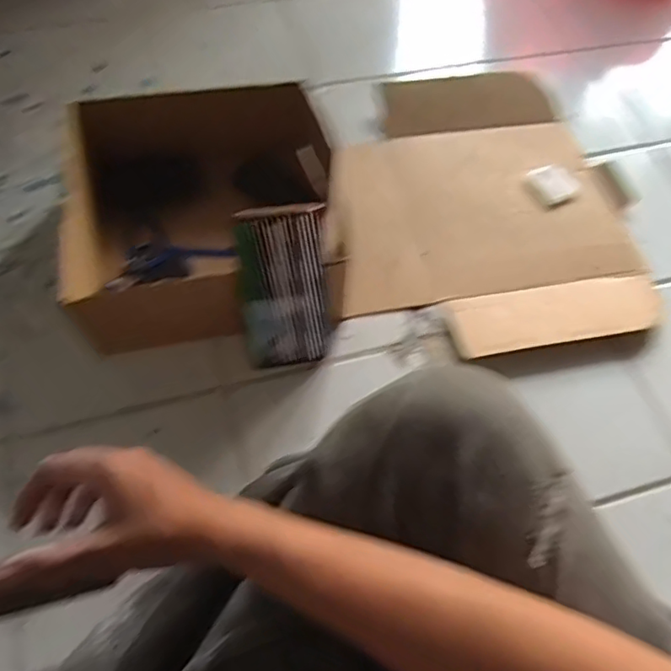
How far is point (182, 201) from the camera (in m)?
0.58
